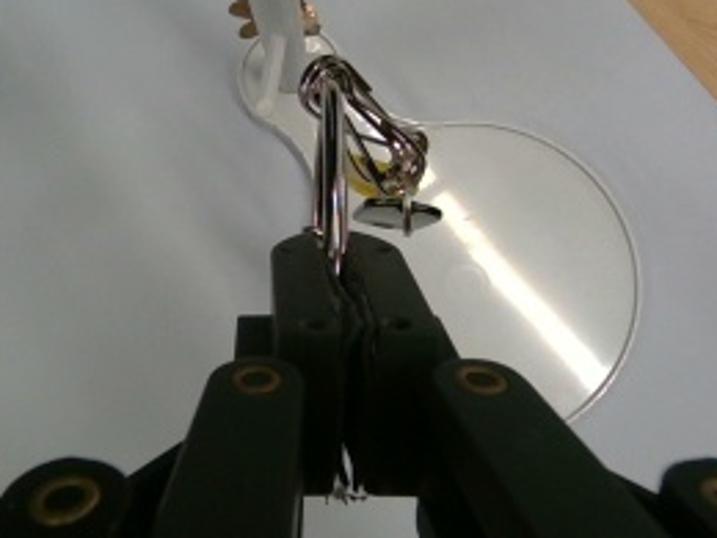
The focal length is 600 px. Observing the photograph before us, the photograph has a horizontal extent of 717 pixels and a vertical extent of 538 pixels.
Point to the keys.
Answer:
(395, 202)

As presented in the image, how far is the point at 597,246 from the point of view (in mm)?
323

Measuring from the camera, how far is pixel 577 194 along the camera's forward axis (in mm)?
324

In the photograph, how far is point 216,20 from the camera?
331mm

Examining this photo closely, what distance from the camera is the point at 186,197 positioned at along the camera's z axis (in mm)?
328

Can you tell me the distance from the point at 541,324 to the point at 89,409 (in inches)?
9.80

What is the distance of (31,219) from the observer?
0.326 meters

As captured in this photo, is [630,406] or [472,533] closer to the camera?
[472,533]

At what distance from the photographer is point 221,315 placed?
0.327 metres

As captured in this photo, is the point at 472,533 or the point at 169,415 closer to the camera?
the point at 472,533

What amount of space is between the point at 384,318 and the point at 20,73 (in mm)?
340

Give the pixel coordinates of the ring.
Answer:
(329, 153)

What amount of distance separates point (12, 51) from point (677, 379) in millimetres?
411

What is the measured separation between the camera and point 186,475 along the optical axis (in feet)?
0.180

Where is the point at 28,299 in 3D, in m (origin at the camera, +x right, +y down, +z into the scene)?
(-0.190, 0.018, 0.325)

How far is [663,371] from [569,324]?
56 mm

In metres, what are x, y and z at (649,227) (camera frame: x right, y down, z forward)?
(0.150, -0.022, 0.333)

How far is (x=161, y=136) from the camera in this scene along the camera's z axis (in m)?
0.329
